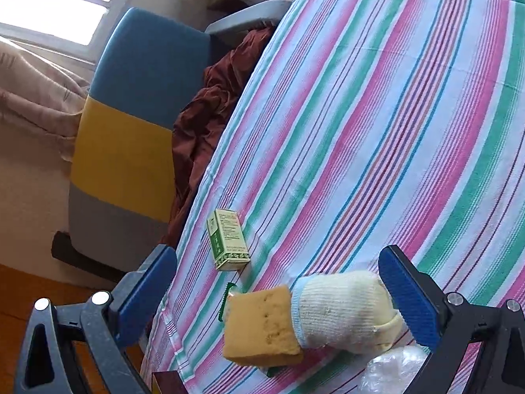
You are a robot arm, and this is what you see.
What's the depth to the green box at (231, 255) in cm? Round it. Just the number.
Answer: 25
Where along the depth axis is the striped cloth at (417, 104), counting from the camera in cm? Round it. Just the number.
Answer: 16
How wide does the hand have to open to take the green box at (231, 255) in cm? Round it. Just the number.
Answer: 4
